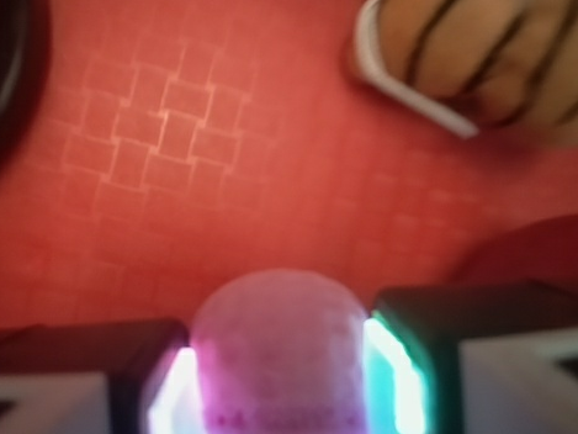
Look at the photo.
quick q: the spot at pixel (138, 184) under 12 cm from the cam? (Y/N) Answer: Y
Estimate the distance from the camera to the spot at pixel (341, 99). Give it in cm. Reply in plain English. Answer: The z-distance from the camera to the spot at pixel (341, 99) is 9.6 cm.
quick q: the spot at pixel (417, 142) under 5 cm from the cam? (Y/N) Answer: N
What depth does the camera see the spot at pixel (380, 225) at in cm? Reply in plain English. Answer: The spot at pixel (380, 225) is at a depth of 9.8 cm.
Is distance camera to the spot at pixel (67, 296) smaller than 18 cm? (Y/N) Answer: Y
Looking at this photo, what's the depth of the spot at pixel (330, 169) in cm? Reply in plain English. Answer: The spot at pixel (330, 169) sits 9.6 cm from the camera.
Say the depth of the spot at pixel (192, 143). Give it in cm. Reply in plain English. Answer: The depth at the spot at pixel (192, 143) is 8.9 cm.
